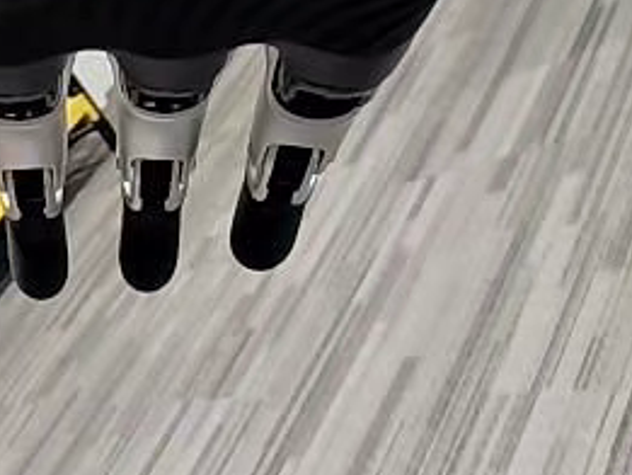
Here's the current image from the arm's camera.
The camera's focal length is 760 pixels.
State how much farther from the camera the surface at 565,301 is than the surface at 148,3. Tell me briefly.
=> Something like 34.0 in.
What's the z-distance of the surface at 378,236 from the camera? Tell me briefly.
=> Approximately 48.5 in.
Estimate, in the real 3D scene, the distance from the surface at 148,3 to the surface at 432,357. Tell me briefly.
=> roughly 36.0 in
